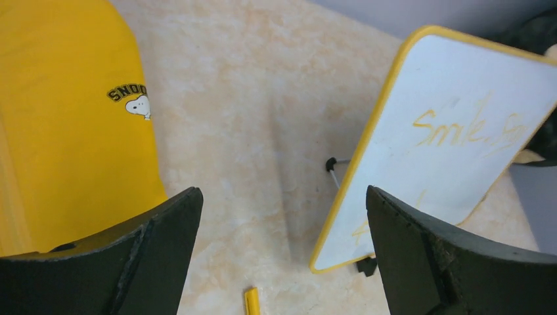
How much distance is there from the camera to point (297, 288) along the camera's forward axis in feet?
1.14

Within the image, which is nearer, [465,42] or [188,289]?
[465,42]

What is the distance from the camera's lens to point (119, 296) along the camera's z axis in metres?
0.07

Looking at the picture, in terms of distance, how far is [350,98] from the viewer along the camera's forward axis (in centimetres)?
52.1

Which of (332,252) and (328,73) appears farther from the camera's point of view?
(328,73)

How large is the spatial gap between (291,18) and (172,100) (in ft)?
0.97

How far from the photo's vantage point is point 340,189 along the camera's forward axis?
0.886 ft

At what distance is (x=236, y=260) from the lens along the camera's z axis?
325 millimetres

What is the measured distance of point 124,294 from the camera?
0.07m

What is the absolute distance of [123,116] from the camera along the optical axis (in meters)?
0.28

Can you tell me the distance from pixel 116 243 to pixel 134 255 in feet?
0.03

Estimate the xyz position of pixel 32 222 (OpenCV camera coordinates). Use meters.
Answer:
(-0.197, 0.051, 0.221)

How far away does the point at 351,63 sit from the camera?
56.2 centimetres

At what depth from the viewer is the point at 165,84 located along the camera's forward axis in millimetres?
362

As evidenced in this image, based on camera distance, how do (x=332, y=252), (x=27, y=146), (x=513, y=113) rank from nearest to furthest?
(x=27, y=146) → (x=332, y=252) → (x=513, y=113)

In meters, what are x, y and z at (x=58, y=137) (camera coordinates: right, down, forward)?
(-0.192, -0.017, 0.240)

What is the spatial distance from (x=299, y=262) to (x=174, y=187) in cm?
17.9

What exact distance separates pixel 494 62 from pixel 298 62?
296mm

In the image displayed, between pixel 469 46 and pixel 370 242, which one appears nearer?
pixel 469 46

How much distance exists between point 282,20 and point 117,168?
1.283ft

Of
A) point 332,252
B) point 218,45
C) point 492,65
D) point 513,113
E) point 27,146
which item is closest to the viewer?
point 27,146

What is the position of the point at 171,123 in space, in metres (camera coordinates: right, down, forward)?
(-0.137, -0.042, 0.348)

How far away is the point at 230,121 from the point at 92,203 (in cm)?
19.4
